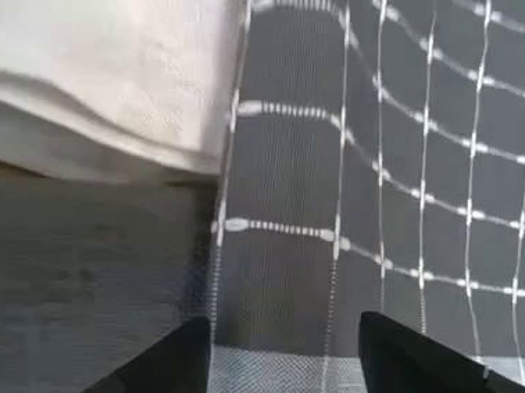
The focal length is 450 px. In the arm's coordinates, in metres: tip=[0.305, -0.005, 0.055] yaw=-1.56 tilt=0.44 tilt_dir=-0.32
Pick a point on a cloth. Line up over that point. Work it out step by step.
Cloth: at (486, 178)
Where the gripper would land: (255, 314)
Offset right in the image ≈ 0.103 m
Offset up in the image ≈ 0.058 m
Image right, in the arm's axes = (cos(yaw), sin(yaw)) = (cos(-1.56), sin(-1.56)) = (0.011, -1.000)
Image up, in the arm's axes = (-sin(yaw), cos(yaw)) = (1.000, 0.011)
Move = offset right × image right + offset up × image up = 0.103 × (0.011, -1.000) + 0.058 × (1.000, 0.011) = (0.059, -0.102) m
New position = tip + move = (0.305, -0.005) + (0.059, -0.102) = (0.364, -0.107) m
Length of the move = √(0.059² + (-0.102)²) = 0.118 m
Lined up to begin with (within 0.02 m)? 0.118 ≥ 0.02, so no
